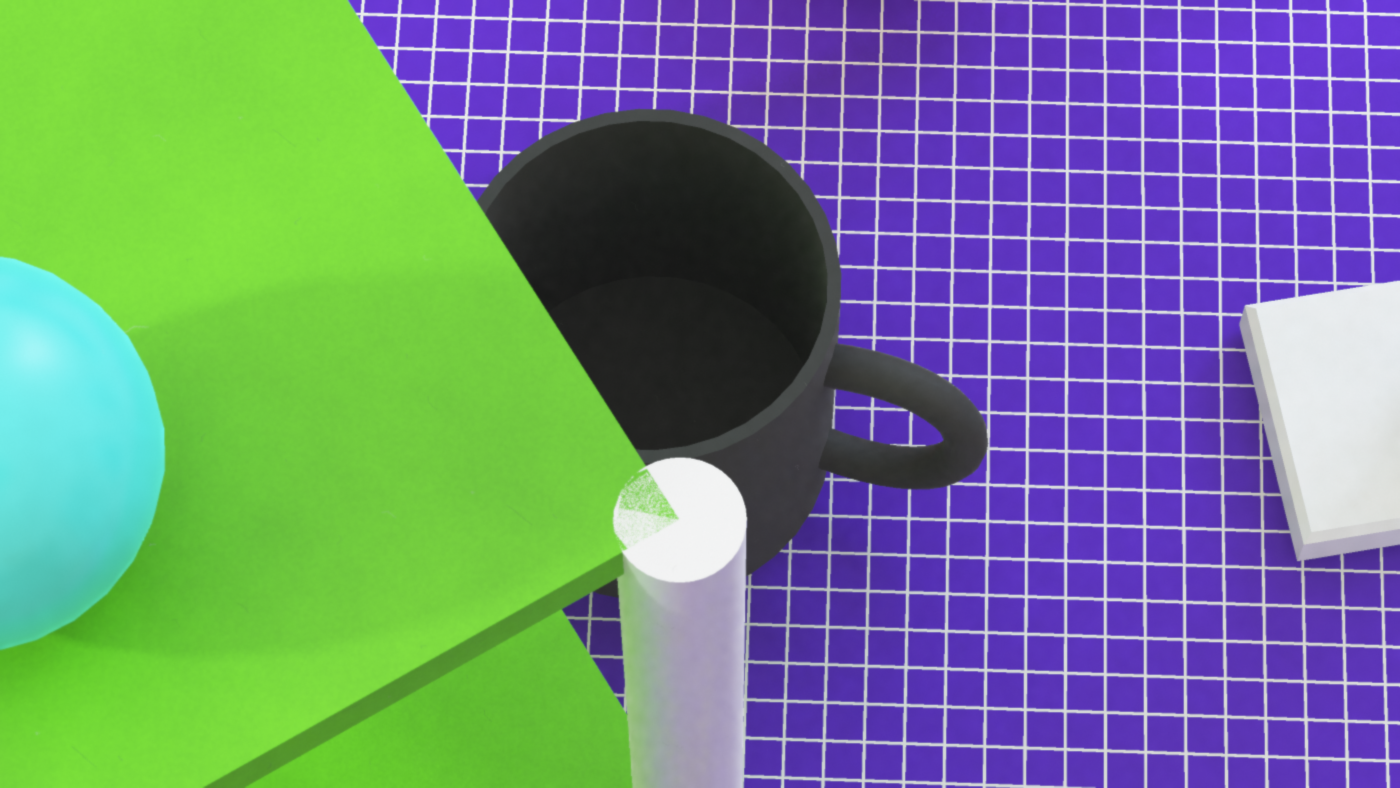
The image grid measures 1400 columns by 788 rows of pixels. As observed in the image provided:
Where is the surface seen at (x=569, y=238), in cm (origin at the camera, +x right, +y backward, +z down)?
(-3.0, -90.6, -3.6)

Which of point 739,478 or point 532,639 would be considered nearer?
point 532,639

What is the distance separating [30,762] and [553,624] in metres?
0.182

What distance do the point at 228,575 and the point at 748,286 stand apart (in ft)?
1.177

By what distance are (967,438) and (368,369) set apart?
290mm

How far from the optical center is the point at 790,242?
881mm

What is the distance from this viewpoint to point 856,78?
96.2cm

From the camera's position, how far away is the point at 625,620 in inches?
24.06

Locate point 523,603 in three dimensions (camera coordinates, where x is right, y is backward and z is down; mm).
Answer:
(-26, -578, 31)

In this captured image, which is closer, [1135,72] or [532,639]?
[532,639]

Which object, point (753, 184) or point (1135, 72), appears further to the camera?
point (1135, 72)

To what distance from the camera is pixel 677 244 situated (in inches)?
36.22

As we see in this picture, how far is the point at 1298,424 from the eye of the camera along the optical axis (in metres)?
0.910

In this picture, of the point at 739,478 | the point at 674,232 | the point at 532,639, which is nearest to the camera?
the point at 532,639

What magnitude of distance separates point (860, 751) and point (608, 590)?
0.227 ft

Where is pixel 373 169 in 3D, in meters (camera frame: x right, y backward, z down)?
(-0.050, -0.606, -0.035)

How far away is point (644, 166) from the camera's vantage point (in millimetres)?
882

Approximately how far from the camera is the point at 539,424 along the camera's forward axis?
1.933ft

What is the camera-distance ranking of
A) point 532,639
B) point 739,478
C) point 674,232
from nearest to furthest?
point 532,639 < point 739,478 < point 674,232

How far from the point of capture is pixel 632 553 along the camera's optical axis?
0.581m

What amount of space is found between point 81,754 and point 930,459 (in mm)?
348

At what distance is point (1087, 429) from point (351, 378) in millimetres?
364

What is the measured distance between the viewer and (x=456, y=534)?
58.2 cm
